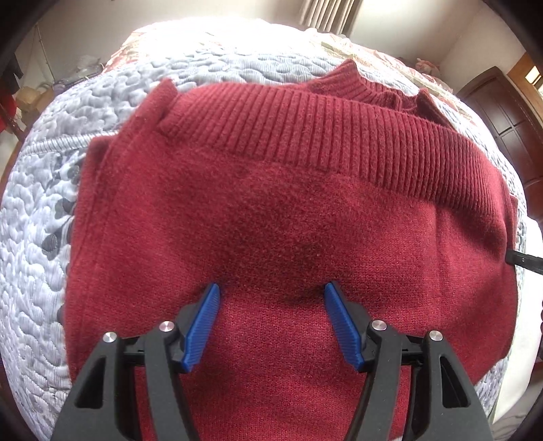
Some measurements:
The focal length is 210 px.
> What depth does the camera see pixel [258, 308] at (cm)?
11
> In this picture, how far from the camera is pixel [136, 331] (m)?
0.09
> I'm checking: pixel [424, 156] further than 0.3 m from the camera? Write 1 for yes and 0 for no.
0
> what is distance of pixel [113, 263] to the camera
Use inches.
4
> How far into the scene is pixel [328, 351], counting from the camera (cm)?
11
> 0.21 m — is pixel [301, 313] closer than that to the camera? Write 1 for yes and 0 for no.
1
